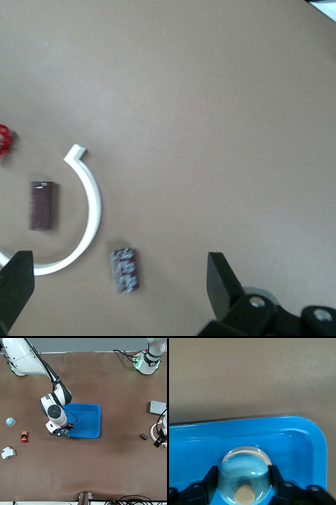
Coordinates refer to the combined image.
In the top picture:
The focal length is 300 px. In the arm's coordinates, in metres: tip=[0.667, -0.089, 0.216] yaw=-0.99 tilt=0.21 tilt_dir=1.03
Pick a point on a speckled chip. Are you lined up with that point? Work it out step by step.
Speckled chip: at (125, 270)
Where the gripper would land: (147, 222)
Offset right in the picture ~ -0.026 m
Offset up in the picture ~ -0.055 m
Picture right, in the arm's axes = (cos(yaw), sin(yaw)) = (cos(-0.99), sin(-0.99)) = (0.549, -0.836)
Picture up, in the arm's axes = (-sin(yaw), cos(yaw)) = (0.836, 0.549)
Move = offset right * picture right + offset up * picture up = -0.026 * (0.549, -0.836) + (-0.055) * (0.836, 0.549) = (-0.060, -0.008) m
New position = tip + move = (0.667, -0.089) + (-0.060, -0.008) = (0.607, -0.097) m
Distance to move = sqrt((-0.060)**2 + (-0.008)**2) = 0.061 m
Lined up (within 0.02 m)? 0.061 >= 0.02, so no
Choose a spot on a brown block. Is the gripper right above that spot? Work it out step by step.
Brown block: at (42, 204)
Where the gripper would land: (147, 222)
Offset right in the picture ~ -0.131 m
Offset up in the picture ~ 0.025 m
Picture right, in the arm's axes = (cos(yaw), sin(yaw)) = (cos(-0.99), sin(-0.99)) = (0.549, -0.836)
Picture up, in the arm's axes = (-sin(yaw), cos(yaw)) = (0.836, 0.549)
Move = offset right * picture right + offset up * picture up = -0.131 * (0.549, -0.836) + 0.025 * (0.836, 0.549) = (-0.051, 0.123) m
New position = tip + move = (0.667, -0.089) + (-0.051, 0.123) = (0.616, 0.034) m
Distance to move = sqrt((-0.051)**2 + 0.123**2) = 0.133 m
Lined up (within 0.02 m)? 0.133 >= 0.02, so no
